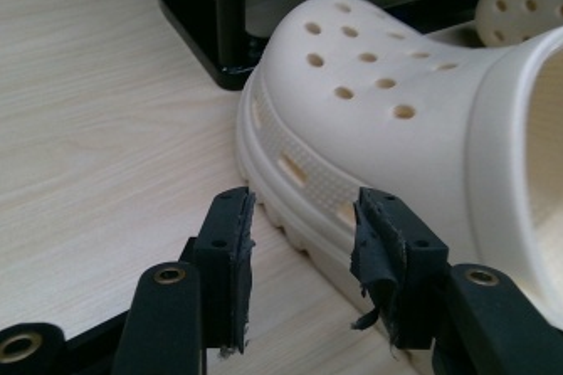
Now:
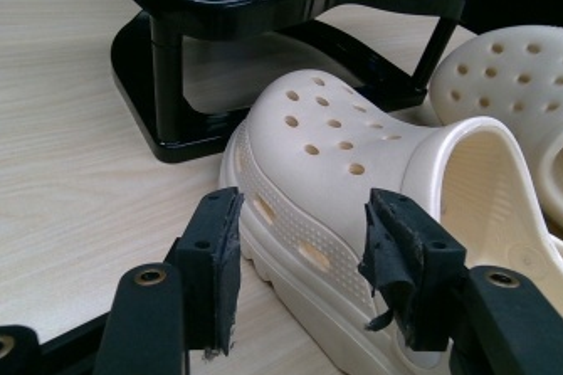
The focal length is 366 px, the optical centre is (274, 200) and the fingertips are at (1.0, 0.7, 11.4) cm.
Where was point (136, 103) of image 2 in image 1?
[192, 31]
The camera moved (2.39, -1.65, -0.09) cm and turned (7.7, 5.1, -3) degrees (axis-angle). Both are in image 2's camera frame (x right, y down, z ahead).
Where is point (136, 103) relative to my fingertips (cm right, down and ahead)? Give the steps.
Match in image 1: (192, 31)
Lens distortion: small
Corrected for the turn = (192, 31) rotated by (-7.7, -5.1, 3) degrees = (170, 80)
Disparity in x = 170 - 136 = 34 px
Pixels from centre = 170 - 274 = -104 px
Depth = (focal length * move right - pixels from centre * move ahead) / disparity = (366 * 2.39 - (-104) * (-0.09)) / 34 = (874.74 - 9.36) / 34 = 865.38 / 34 = 25.5 cm
Right of the camera = (x - centre x) * depth / focal length = (136 - 274) * 25.5 / 366 = -9.6 cm
Down from the camera = (y - centre y) * depth / focal length = (103 - 200) * 25.5 / 366 = -6.8 cm
Offset = (right, down, depth) - fingertips = (-9.6, -6.8, 25.5) - (1.0, 0.7, 11.4) = (-10.6, -7.5, 14.1) cm
Between the fingers? no
